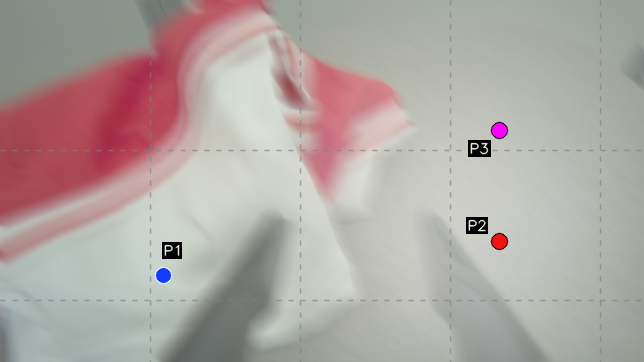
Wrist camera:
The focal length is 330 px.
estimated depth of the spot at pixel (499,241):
16.5 cm
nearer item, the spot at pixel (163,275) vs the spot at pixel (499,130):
The spot at pixel (163,275)
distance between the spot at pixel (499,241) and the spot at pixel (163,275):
15.8 cm
